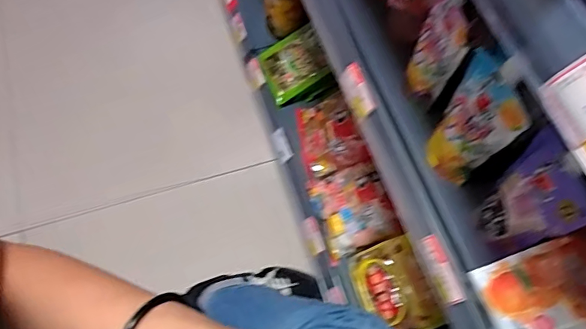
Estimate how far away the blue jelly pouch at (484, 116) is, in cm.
47.0
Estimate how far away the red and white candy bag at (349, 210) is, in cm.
87.5
